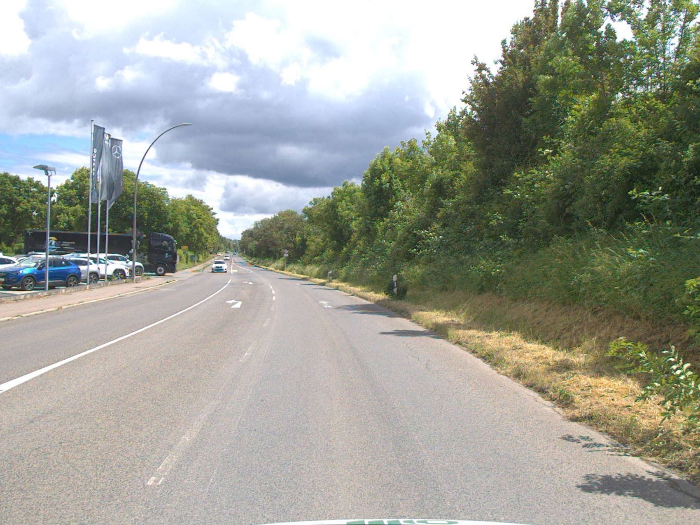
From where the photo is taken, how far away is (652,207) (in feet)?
41.3

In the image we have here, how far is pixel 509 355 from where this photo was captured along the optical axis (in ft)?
34.7

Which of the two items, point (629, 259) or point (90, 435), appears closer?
point (90, 435)

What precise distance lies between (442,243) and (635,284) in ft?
55.7

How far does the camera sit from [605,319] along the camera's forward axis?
11.2 m

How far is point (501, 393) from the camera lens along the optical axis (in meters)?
8.32

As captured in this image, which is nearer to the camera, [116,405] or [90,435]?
[90,435]

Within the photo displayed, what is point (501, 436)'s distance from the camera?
614cm

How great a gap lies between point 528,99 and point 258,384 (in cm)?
1596

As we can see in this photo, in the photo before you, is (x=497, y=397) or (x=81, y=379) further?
(x=81, y=379)

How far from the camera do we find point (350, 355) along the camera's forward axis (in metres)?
11.3

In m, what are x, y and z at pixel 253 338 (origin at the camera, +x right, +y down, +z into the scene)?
(-1.86, 1.41, 13.73)

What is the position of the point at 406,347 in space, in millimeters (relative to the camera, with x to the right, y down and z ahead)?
(1012, 1452, 12642)

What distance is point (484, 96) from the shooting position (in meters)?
22.6

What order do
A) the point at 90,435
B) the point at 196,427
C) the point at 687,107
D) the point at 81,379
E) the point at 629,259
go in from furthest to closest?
the point at 687,107
the point at 629,259
the point at 81,379
the point at 196,427
the point at 90,435

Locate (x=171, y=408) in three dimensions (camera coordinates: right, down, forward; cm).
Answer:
(-181, 142, 724)

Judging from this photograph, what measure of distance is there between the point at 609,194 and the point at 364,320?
23.4 ft

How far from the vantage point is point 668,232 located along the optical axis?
10.6 m

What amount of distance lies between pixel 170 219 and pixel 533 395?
240 ft

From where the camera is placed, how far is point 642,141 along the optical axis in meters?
13.0

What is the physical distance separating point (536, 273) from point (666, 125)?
434 centimetres

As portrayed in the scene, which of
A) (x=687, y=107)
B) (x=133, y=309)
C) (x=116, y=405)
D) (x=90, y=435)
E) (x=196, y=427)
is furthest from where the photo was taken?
(x=133, y=309)

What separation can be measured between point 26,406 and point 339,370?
3995 mm
